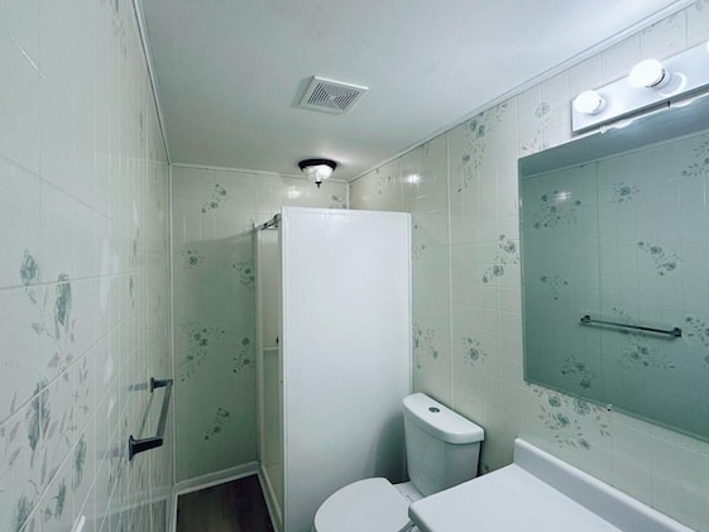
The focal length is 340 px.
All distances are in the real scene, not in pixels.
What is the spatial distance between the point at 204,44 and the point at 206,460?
2.43 meters

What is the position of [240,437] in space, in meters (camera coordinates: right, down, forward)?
(-0.80, 1.21, 2.37)

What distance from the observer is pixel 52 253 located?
37 centimetres

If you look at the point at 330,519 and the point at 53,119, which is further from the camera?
the point at 330,519

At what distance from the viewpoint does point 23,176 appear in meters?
0.31

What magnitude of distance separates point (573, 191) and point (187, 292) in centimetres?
217

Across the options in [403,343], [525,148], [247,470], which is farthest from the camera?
[247,470]

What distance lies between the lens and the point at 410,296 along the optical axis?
6.48 feet

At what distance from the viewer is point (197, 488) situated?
7.38ft

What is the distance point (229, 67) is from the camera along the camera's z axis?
3.77 feet

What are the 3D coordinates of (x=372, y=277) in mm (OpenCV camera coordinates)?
(93, 61, 1871)

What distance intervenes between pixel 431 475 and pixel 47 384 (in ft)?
5.31

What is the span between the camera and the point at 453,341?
169 cm

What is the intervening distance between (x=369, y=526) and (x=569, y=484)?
2.52 feet

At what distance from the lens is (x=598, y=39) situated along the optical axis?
109 cm

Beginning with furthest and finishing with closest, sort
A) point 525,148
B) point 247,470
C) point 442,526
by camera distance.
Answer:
point 247,470 > point 525,148 > point 442,526

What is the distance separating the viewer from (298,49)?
1.07 m

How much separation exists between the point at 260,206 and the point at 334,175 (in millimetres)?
599

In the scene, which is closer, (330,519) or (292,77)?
(292,77)

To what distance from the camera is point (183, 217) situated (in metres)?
2.20

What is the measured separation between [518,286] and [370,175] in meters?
1.39

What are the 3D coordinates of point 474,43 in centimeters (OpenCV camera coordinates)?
(38, -71, 108)

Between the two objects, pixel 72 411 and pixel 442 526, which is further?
pixel 442 526
